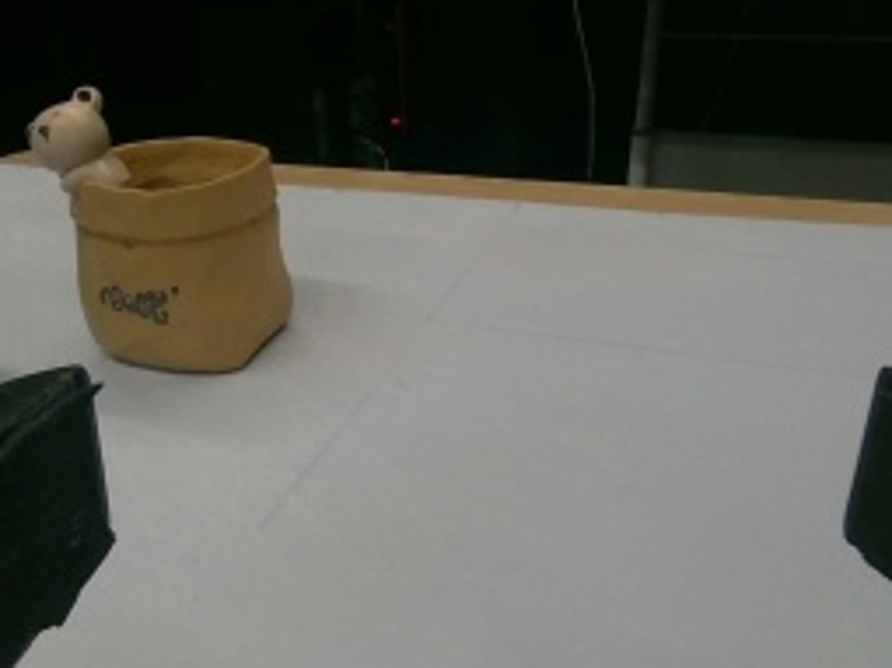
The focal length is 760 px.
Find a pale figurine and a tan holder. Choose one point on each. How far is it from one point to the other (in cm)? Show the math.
Pale figurine: at (71, 131), depth ~ 26.7 cm
Tan holder: at (183, 274), depth ~ 27.9 cm
Difference in the image plane ~ 6.1 cm
Depth difference = 27.9 - 26.7 = 1.2 cm
Straight-line distance = sqrt(difference in the image plane**2 + depth difference**2) = sqrt(6.1**2 + 1.2**2) = 6.2 cm
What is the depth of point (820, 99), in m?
1.51
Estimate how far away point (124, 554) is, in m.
0.22
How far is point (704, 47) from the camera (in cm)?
152.4
